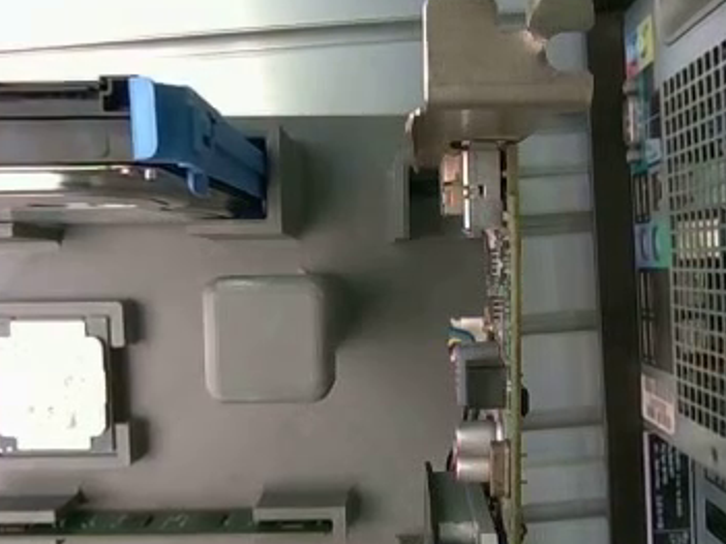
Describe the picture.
Computer parts, including a drive with a blue latch and an upright circuit card with a metal bracket, sit in a grey fixture beside equipment with a perforated metal panel.
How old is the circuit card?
I can't tell the card's age from a photo.
i need the depth for the point at 485,404
Round it.
Seen from the camera, the point at 485,404 lies at a depth of 6 inches.
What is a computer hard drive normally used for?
It is used to store data and files.
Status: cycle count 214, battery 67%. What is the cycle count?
The cycle count is 214.
